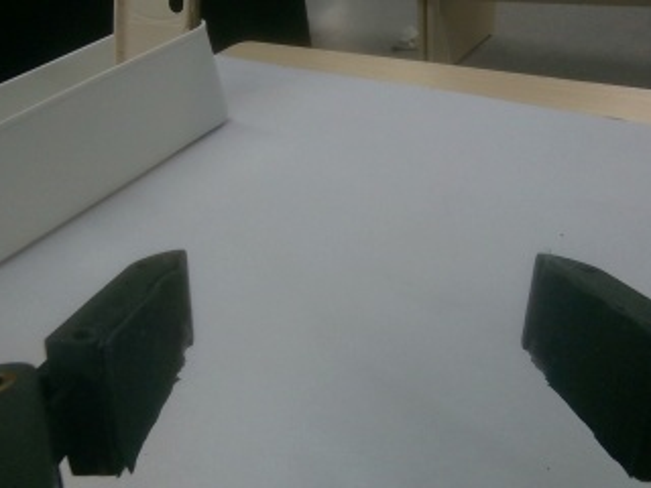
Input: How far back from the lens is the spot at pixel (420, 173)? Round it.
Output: The spot at pixel (420, 173) sits about 34 centimetres away.
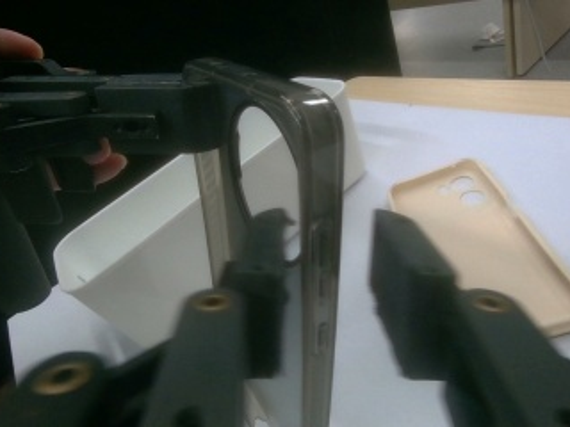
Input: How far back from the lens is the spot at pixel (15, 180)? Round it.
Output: The spot at pixel (15, 180) sits about 15 centimetres away.
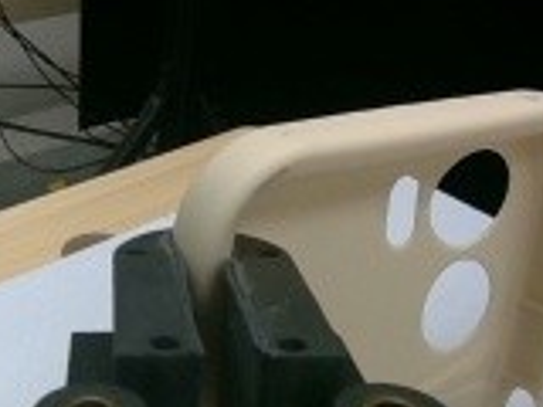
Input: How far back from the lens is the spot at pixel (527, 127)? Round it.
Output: The spot at pixel (527, 127) sits about 18 centimetres away.
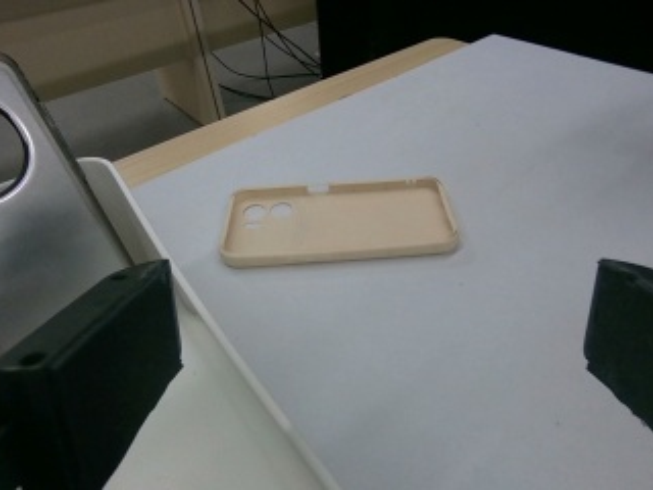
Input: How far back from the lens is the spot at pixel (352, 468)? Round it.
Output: The spot at pixel (352, 468) sits about 20 centimetres away.
